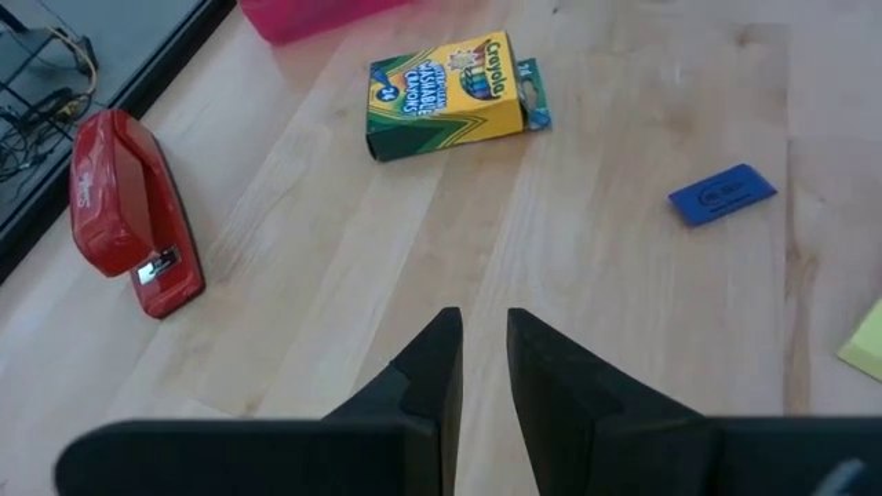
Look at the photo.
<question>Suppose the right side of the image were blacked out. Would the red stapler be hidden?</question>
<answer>no</answer>
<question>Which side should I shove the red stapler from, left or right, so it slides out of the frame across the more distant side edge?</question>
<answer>left</answer>
